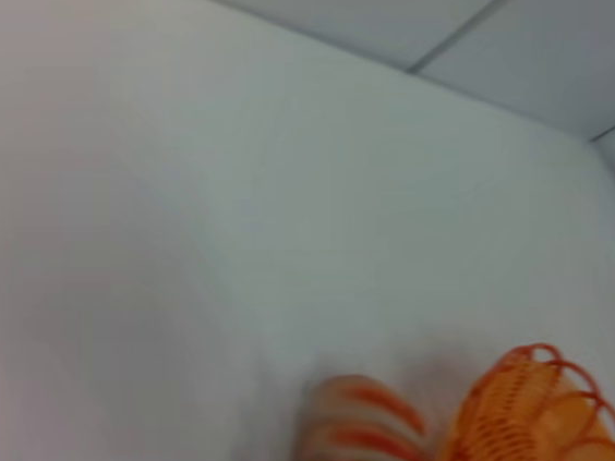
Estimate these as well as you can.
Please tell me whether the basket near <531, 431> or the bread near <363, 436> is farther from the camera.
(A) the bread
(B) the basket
B
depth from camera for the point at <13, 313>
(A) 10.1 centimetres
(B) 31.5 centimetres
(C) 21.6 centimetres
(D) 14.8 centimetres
C
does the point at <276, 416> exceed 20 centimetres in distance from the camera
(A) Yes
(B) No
A
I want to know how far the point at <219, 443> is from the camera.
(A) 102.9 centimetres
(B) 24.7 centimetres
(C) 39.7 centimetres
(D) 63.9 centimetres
B
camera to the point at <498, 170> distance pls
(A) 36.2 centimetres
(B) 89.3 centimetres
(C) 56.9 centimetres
C
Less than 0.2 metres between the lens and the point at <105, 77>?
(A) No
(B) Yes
A
